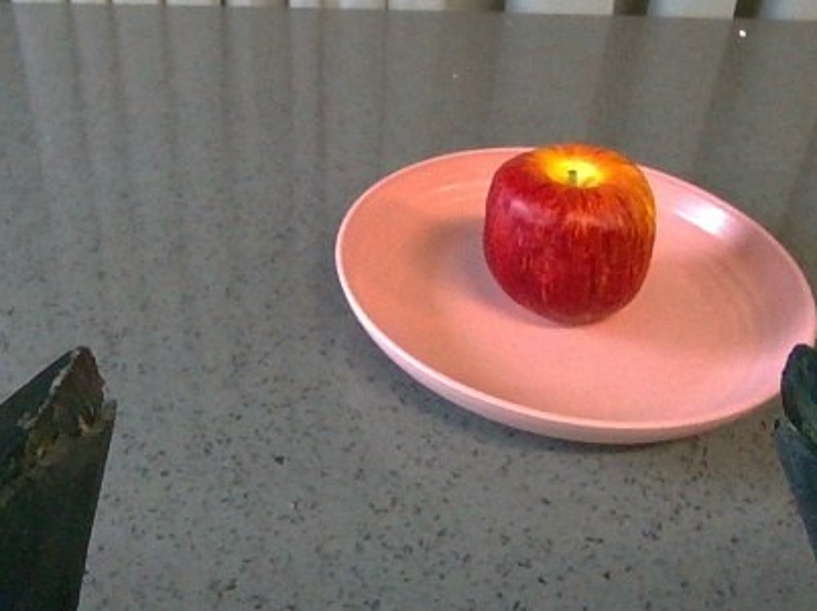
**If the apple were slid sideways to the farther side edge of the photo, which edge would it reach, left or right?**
left

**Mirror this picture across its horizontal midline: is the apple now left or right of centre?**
right

